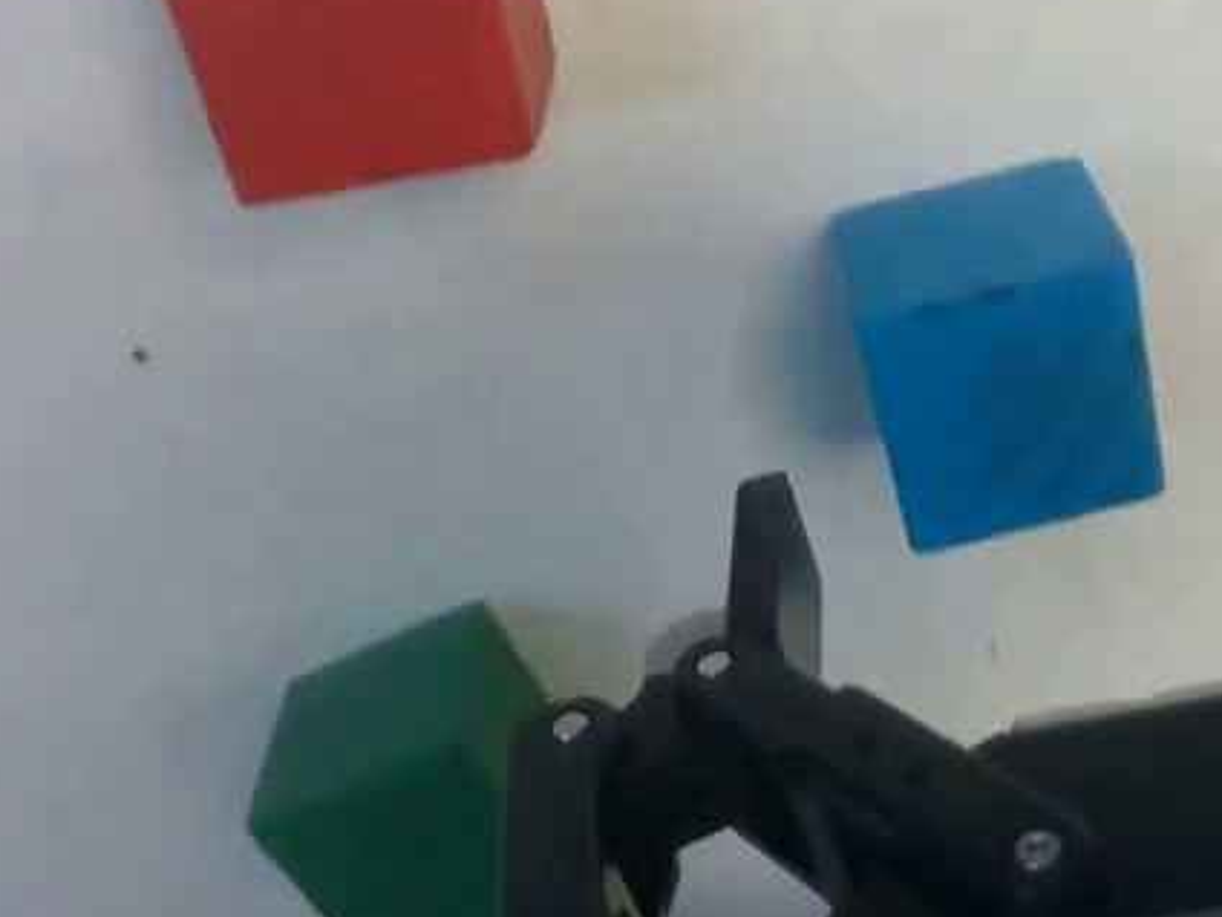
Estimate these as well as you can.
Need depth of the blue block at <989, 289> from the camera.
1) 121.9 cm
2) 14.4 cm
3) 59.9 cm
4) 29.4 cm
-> 4
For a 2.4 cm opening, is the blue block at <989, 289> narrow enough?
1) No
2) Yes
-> 1
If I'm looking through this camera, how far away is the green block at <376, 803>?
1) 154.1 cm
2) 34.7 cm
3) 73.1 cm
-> 2
